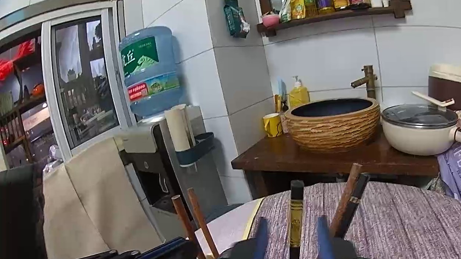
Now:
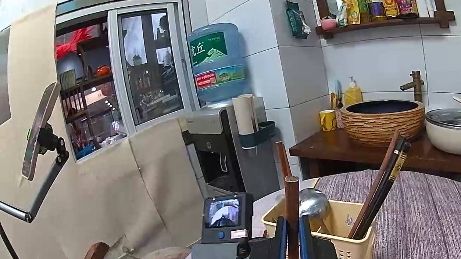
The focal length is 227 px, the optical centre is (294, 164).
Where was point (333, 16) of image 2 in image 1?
[277, 12]
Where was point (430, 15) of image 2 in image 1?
[384, 5]
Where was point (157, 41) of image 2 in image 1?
[91, 52]
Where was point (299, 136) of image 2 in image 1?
[242, 146]
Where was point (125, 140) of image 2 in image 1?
[62, 166]
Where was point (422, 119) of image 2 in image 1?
[378, 118]
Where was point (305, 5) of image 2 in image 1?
[246, 1]
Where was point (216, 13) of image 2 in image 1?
[151, 16]
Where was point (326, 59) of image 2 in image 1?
[269, 58]
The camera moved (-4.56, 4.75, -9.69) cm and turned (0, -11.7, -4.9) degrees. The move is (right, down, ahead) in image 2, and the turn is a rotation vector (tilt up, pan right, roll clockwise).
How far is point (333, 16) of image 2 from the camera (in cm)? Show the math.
In image 1: (277, 12)
Lens distortion: too large to triangulate
Depth ≈ 109.5 cm
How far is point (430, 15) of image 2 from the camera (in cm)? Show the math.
In image 1: (384, 5)
Lens distortion: too large to triangulate
Depth ≈ 73.3 cm
